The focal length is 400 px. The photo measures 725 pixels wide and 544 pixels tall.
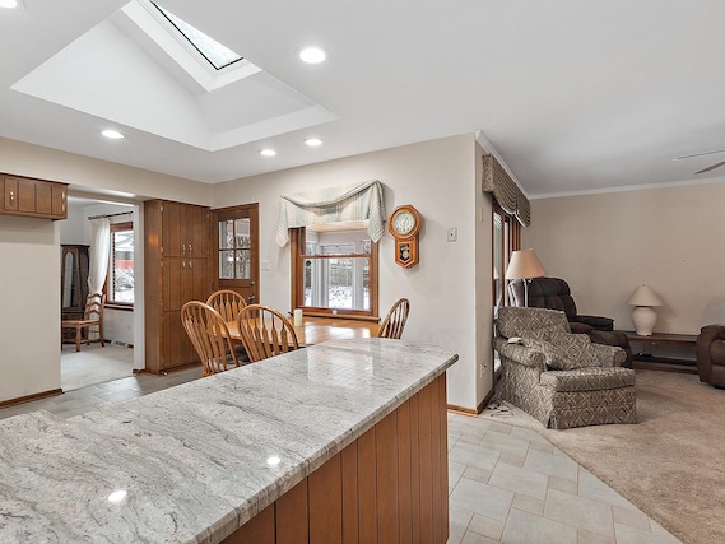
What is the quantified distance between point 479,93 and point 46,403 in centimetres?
454

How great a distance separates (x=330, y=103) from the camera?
2771 millimetres

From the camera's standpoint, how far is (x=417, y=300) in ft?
11.9

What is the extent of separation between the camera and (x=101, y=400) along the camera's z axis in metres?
3.74

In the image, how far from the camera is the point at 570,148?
3.86 metres

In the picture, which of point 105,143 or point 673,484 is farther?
point 105,143

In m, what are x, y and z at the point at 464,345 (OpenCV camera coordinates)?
(0.87, 0.63, 3.43)

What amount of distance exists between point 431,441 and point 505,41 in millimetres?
1960

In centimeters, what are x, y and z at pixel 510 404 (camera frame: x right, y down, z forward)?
(135, 121, 367)

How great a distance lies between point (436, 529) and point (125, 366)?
4916 mm

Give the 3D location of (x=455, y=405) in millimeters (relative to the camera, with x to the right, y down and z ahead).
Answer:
(813, 1170, 3496)

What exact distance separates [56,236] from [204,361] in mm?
2543

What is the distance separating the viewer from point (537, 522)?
6.58 ft

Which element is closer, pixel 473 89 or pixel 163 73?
pixel 473 89

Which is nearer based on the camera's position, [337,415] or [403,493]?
[337,415]

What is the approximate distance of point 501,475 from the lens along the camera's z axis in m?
2.44

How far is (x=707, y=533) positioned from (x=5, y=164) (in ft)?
17.5

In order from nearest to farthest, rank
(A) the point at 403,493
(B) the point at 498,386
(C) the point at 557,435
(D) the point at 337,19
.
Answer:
(A) the point at 403,493
(D) the point at 337,19
(C) the point at 557,435
(B) the point at 498,386

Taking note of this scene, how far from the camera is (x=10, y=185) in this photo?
3.36m

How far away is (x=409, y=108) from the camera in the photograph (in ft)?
9.43

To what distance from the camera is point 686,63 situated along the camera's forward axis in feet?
7.60

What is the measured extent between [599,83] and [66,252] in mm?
7797

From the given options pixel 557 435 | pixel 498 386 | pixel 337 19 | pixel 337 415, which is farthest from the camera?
pixel 498 386
